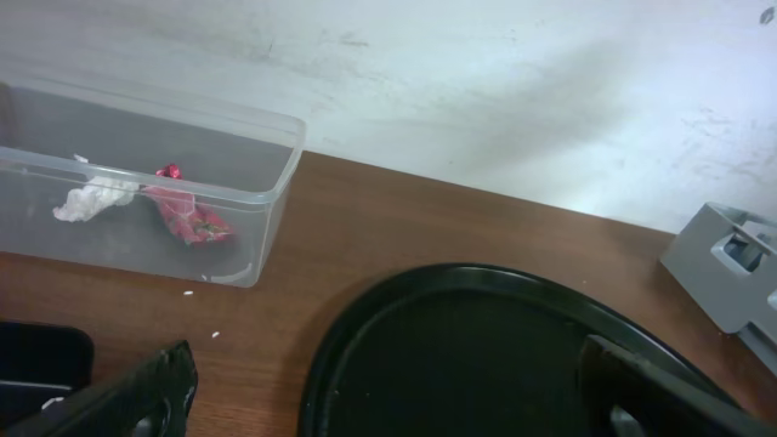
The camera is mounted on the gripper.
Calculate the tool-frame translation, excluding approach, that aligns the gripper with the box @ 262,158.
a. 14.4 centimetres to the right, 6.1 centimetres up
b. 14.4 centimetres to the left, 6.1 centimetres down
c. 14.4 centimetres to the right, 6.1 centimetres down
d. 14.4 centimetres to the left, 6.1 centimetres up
b.
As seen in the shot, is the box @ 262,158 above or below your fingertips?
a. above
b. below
a.
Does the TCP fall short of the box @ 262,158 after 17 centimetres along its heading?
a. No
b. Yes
b.
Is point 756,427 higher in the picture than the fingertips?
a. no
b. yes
a.
